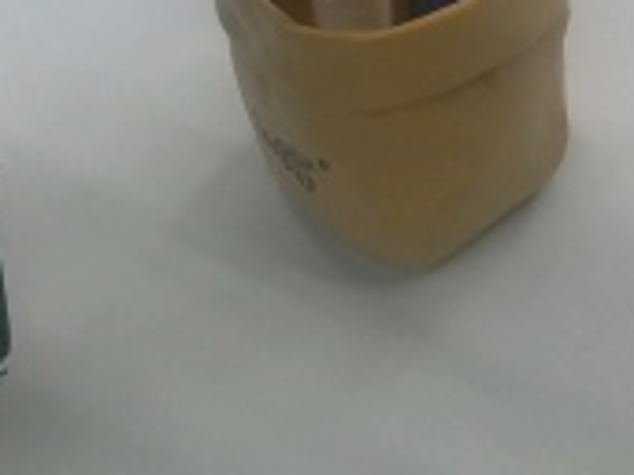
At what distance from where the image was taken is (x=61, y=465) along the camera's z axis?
189 millimetres

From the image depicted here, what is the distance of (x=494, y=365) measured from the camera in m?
0.182

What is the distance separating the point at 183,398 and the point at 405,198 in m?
0.072

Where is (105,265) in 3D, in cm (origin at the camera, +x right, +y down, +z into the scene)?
(-5.9, 0.8, 22.2)

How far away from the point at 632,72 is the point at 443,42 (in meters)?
0.104

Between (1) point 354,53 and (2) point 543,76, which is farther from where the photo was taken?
(2) point 543,76

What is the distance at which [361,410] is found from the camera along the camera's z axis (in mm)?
182

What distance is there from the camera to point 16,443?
0.639 ft

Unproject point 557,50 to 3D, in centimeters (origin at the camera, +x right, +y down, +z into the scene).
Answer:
(5.0, -3.9, 16.7)

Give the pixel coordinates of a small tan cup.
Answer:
(413, 87)

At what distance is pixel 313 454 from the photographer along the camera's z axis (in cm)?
17.9

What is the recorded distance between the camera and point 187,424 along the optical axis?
7.43 inches

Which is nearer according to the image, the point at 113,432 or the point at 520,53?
the point at 520,53

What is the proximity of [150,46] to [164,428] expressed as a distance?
14.1cm

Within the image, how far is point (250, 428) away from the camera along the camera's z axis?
18.5cm

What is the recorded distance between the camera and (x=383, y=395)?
0.183 m

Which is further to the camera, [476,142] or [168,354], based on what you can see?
[168,354]

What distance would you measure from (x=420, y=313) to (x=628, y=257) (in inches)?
1.96
